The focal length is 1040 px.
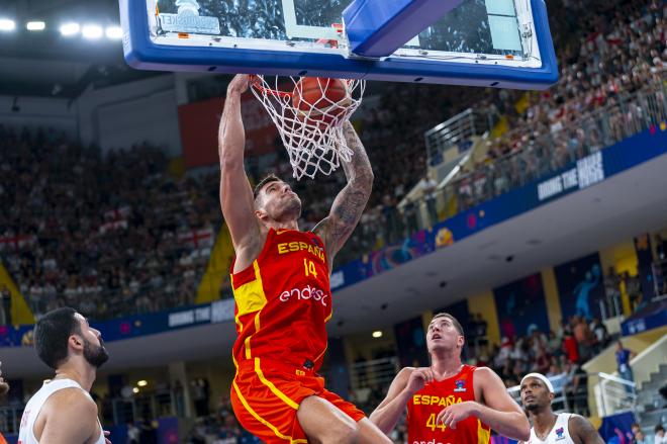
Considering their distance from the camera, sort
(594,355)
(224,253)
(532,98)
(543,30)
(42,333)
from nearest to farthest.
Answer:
(42,333), (543,30), (594,355), (532,98), (224,253)

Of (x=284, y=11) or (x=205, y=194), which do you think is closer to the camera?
(x=284, y=11)

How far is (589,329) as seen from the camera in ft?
65.3

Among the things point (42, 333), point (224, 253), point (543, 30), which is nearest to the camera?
point (42, 333)

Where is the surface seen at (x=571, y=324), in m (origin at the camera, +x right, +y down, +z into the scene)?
(4.71, 2.02, 20.52)

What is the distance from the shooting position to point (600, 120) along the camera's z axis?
56.1ft

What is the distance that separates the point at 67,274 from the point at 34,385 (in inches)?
179

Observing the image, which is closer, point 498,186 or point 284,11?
point 284,11

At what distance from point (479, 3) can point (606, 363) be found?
14.2 m

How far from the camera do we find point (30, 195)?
29516 mm

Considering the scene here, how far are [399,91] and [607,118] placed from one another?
42.6 ft

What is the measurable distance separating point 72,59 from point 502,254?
16121mm

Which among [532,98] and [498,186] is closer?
[498,186]

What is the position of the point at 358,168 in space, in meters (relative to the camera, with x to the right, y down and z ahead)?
(0.15, -0.33, 6.42)

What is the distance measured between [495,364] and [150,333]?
8746 mm

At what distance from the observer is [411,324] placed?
2847 cm

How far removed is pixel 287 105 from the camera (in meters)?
6.28

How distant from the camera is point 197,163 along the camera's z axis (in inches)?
1268

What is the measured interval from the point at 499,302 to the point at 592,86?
7310 millimetres

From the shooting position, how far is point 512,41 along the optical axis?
5961 millimetres

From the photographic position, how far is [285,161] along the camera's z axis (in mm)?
29719

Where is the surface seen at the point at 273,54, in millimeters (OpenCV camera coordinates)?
(-306, -854, 5281)

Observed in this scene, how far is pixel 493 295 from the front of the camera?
25.8m
